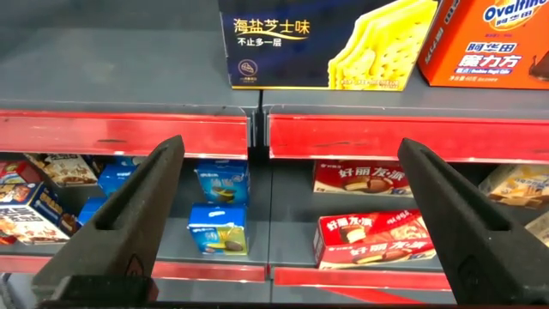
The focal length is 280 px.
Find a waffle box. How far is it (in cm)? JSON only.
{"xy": [305, 44], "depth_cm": 22.3}
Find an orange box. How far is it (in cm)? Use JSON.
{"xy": [485, 51], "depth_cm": 22.7}
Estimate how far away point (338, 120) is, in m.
0.237
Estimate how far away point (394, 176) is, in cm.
57.8
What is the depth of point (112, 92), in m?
0.259
